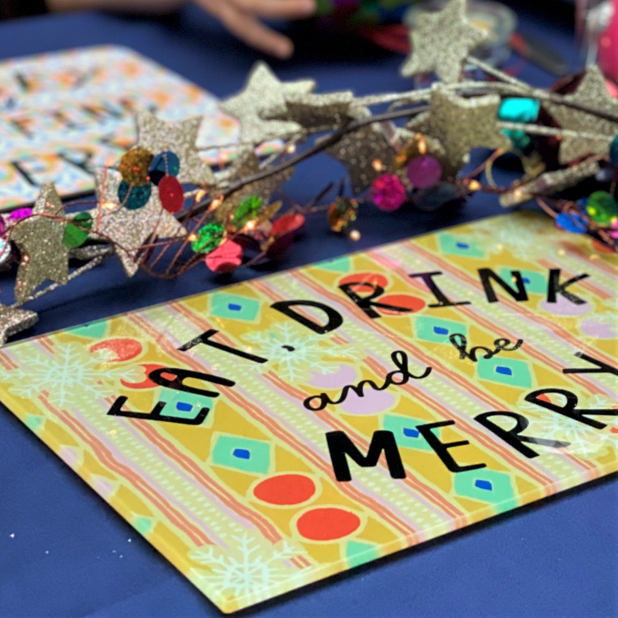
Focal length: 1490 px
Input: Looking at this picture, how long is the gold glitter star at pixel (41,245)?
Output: 0.065 m
